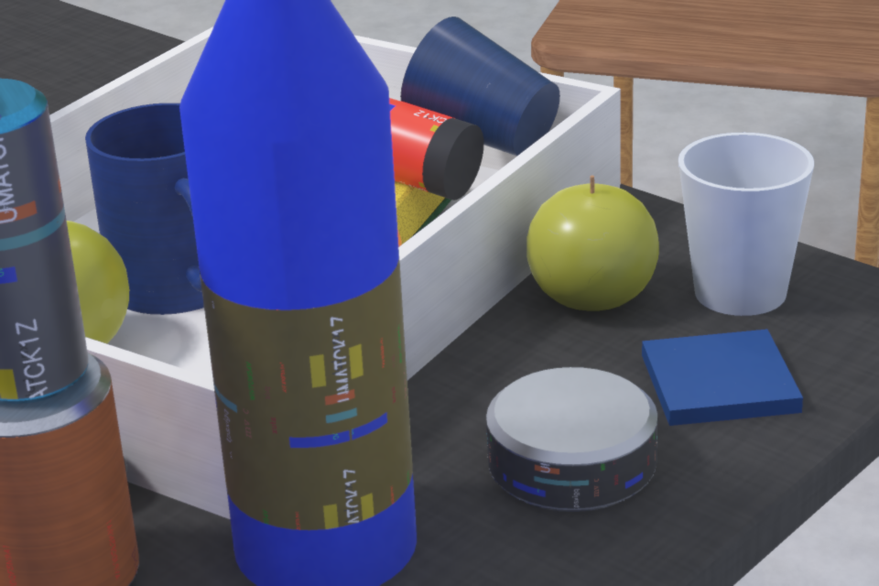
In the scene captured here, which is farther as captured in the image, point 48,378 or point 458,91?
point 458,91

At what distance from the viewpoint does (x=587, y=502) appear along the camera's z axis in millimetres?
901

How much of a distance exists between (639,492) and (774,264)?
192mm

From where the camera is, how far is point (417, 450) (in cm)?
96.1

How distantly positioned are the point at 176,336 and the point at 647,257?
0.893 feet

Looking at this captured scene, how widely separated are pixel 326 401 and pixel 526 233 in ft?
1.053

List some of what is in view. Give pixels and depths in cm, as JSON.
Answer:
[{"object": "mug", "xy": [147, 205], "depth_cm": 105.3}, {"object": "tile", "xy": [721, 377], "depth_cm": 99.1}]

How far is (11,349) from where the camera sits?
793mm

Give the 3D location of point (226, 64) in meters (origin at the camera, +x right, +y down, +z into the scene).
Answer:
(-0.086, -0.092, 0.749)

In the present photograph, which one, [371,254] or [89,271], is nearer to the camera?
[371,254]

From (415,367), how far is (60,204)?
29.0 centimetres

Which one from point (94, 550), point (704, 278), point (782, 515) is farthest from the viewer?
point (704, 278)

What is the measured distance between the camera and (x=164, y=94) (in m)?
1.246

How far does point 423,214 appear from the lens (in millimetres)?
1155

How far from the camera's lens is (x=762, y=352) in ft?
3.314

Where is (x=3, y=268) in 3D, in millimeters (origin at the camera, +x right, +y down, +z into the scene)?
(-181, -10, 774)

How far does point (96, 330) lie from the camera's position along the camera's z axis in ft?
3.330

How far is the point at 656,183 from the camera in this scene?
9.446 feet
